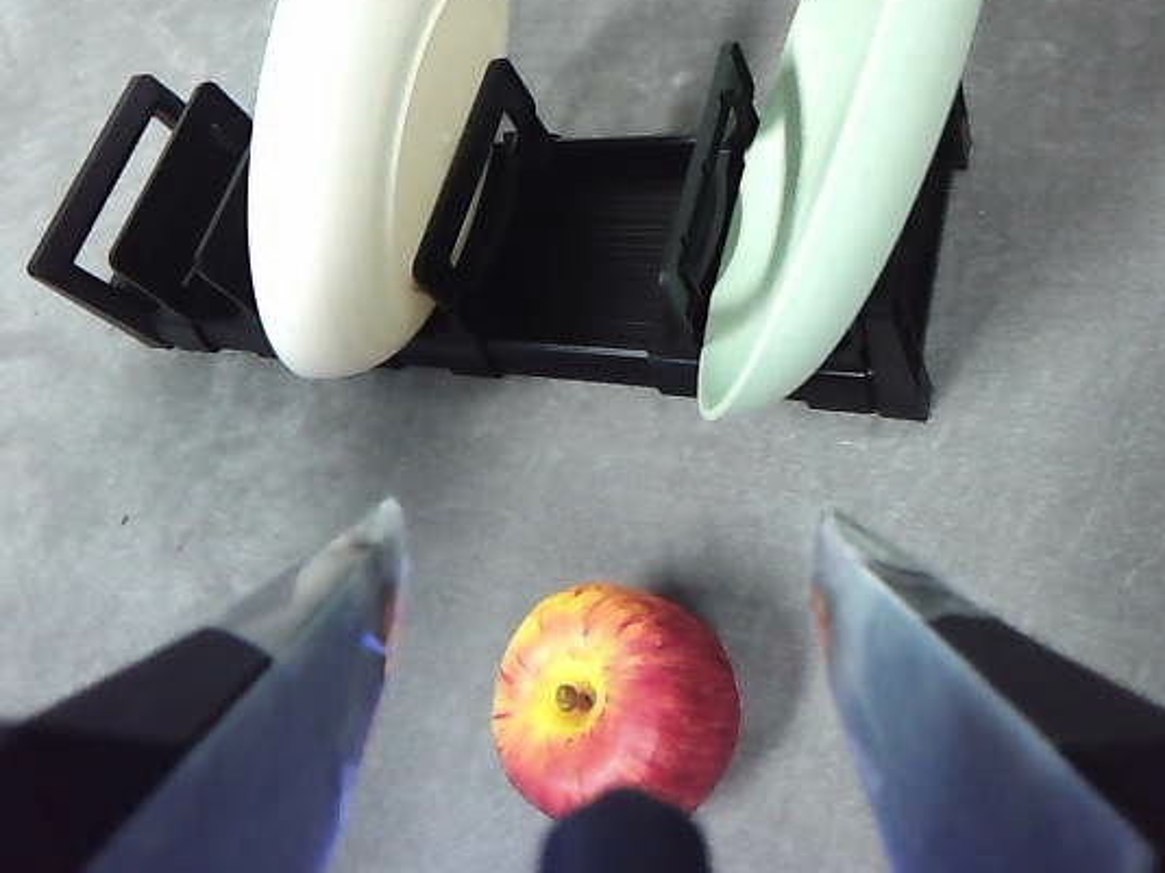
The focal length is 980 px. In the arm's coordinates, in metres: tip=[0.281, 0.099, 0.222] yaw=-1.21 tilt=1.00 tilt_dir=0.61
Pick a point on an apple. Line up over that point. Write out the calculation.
Apple: at (617, 697)
Spot straight below the gripper: (849, 792)
Error right in the image ≈ -0.050 m
Error up in the image ≈ 0.017 m
Image right, in the arm's axes = (cos(yaw), sin(yaw)) = (cos(-1.21), sin(-1.21)) = (0.353, -0.936)
Image up, in the arm's axes = (-sin(yaw), cos(yaw)) = (0.936, 0.353)
Move = error right × image right + error up × image up = -0.050 × (0.353, -0.936) + 0.017 × (0.936, 0.353) = (-0.002, 0.053) m
New position = tip + move = (0.281, 0.099) + (-0.002, 0.053) = (0.279, 0.152) m
Distance to move = √((-0.002)² + 0.053²) = 0.053 m
Already lined up (within 0.02 m)? 0.053 ≥ 0.02, so no
